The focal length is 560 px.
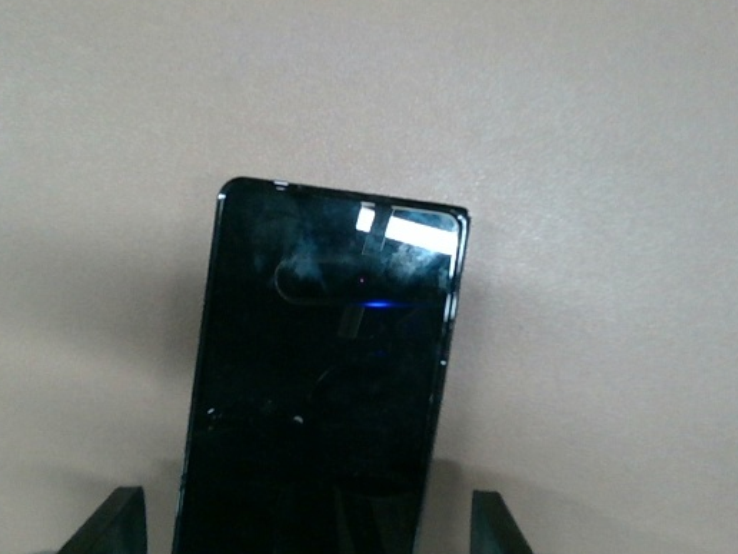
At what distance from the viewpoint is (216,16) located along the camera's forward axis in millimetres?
164

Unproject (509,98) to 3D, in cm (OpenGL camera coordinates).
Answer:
(4.0, 5.1, -16.3)

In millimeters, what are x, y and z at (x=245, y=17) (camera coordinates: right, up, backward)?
(-36, 76, -164)

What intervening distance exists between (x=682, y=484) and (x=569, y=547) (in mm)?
39

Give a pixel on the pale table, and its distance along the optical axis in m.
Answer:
(604,129), 0.162 m

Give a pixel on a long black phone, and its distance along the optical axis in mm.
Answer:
[313,414], 143 mm

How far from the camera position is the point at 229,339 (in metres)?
0.14

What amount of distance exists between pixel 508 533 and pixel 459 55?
0.420 ft

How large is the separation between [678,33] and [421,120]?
2.99 inches

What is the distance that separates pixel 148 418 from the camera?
168 millimetres

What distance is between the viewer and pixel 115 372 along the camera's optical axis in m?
0.17

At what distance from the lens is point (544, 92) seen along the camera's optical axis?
163mm

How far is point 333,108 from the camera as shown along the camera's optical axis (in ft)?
0.54

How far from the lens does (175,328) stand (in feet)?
0.55

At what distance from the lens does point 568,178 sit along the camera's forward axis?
0.535 ft

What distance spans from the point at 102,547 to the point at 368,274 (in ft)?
0.29
